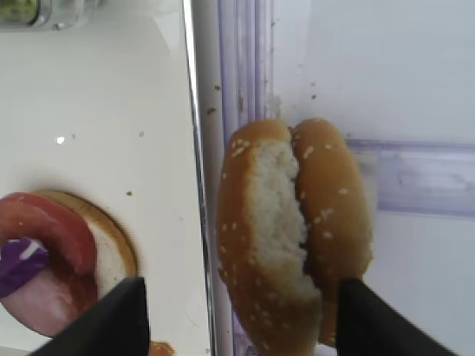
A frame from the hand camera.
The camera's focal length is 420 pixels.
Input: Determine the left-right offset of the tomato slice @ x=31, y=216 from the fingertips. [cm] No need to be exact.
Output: That's 11 cm left.
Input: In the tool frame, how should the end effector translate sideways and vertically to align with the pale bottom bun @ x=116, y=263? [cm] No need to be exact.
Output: The gripper should go 7 cm left and 5 cm down.
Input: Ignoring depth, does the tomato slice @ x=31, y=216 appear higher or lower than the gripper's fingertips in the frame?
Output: The tomato slice @ x=31, y=216 is higher in the frame.
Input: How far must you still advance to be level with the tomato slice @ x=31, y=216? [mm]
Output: 97 mm along the approach axis.
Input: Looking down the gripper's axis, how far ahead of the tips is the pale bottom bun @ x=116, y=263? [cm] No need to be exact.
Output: Approx. 10 cm.
